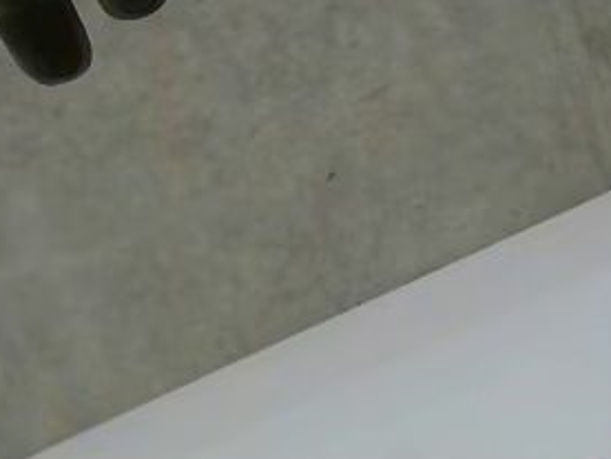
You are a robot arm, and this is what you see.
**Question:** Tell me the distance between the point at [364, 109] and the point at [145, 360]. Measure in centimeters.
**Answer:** 25.3 centimeters.

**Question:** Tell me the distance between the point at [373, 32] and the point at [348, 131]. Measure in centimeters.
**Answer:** 7.5 centimeters.

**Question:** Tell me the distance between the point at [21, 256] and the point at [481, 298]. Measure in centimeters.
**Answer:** 33.7 centimeters.

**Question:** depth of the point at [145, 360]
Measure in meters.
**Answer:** 0.675 meters.

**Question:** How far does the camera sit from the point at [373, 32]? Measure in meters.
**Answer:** 0.650 meters.

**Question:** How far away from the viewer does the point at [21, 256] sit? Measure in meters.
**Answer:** 0.659 meters.

